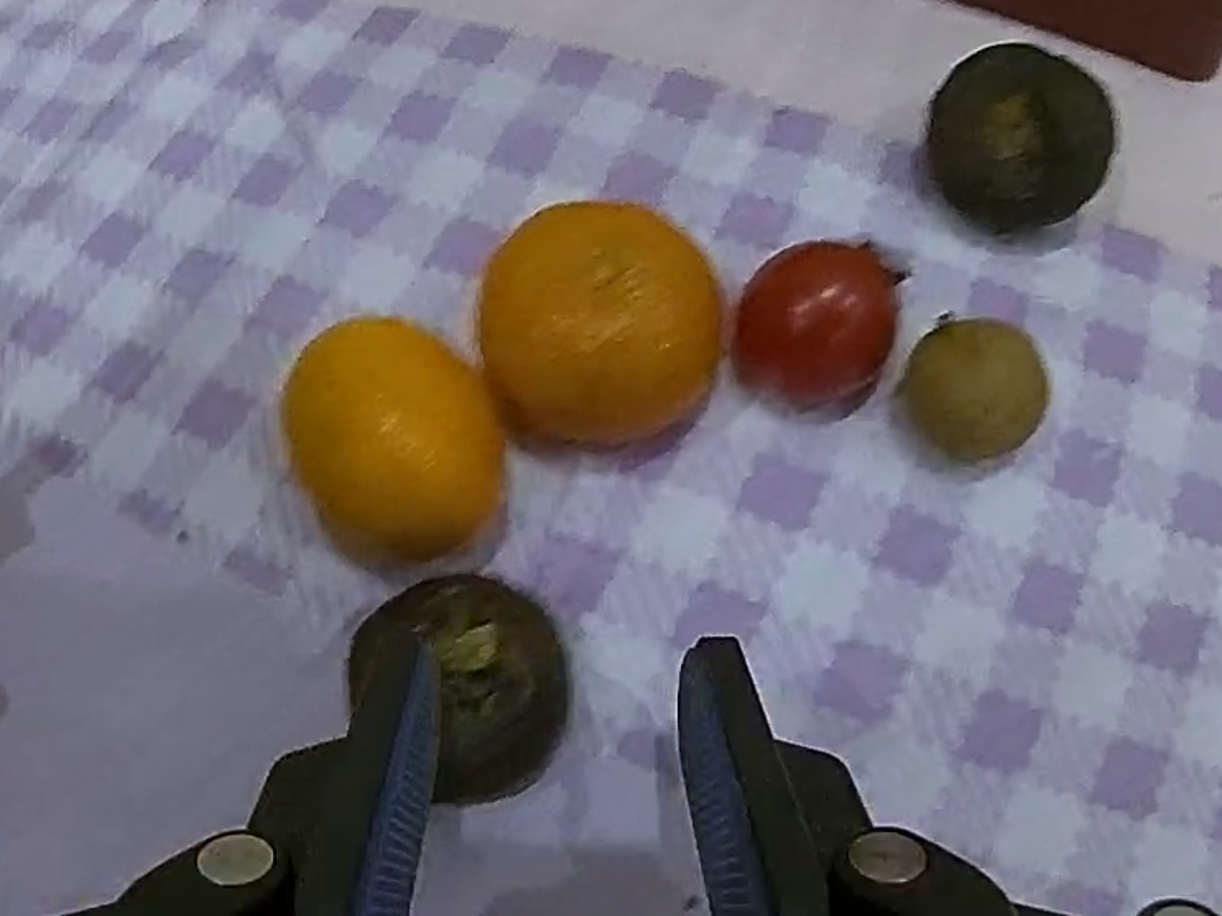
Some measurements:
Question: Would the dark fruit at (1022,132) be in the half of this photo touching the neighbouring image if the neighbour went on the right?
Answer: yes

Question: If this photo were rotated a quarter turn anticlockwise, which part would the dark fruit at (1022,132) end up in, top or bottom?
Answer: top

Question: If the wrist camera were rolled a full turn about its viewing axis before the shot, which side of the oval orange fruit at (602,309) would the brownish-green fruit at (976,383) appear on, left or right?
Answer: right

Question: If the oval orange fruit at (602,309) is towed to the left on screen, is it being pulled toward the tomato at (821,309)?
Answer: no

